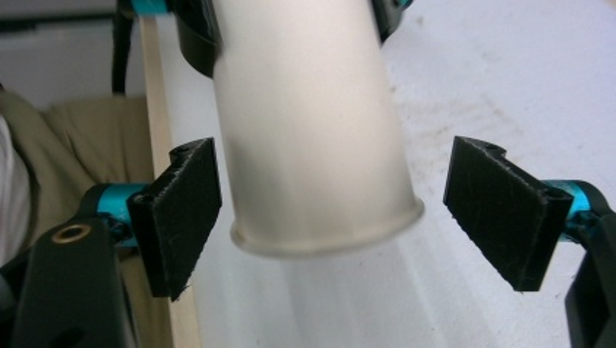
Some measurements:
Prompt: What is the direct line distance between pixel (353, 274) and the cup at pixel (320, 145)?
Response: 10.2 cm

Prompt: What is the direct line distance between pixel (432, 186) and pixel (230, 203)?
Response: 14.1 cm

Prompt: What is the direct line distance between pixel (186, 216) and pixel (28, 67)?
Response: 140.0 cm

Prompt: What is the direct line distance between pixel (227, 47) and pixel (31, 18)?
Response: 156.1 cm

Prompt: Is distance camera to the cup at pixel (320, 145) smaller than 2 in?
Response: No

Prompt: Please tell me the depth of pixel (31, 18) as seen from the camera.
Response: 118.8 cm

